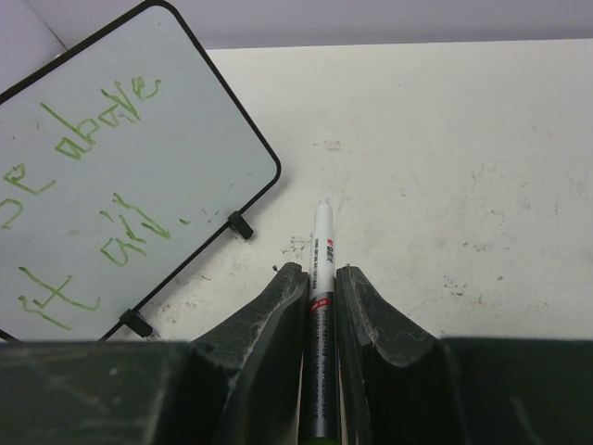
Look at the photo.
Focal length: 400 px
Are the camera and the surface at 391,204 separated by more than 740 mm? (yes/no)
No.
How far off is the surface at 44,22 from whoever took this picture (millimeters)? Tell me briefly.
From the lens, the surface at 44,22 is about 782 mm away.
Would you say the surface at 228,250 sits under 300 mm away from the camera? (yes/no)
No.
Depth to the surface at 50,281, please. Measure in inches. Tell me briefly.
The camera is separated from the surface at 50,281 by 14.5 in.
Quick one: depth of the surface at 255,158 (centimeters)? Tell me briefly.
Along the camera's viewing axis, the surface at 255,158 is 44.3 cm out.
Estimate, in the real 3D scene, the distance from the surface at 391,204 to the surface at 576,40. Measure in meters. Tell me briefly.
The Euclidean distance from the surface at 391,204 to the surface at 576,40 measures 0.350 m.
